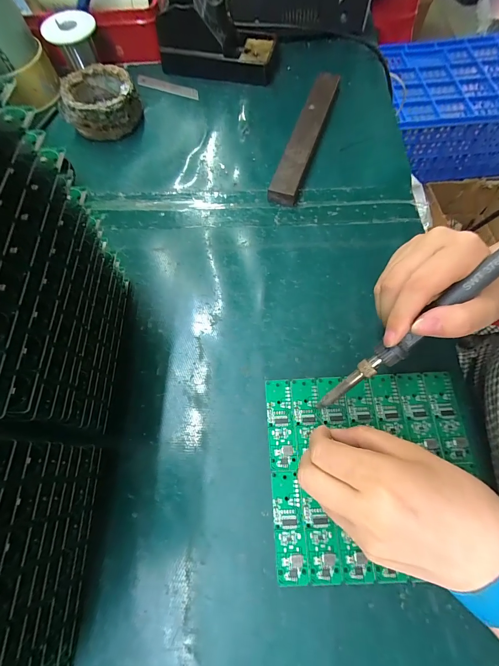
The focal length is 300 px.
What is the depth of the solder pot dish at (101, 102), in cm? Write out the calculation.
Edges: (59, 102), (141, 102)
Real span ~ 10.2 cm
Apparent span = 141 - 59 = 82 px
Distance from the camera = focal length * real span / apparent span = 300 * 10.2 / 82 = 37.3 cm
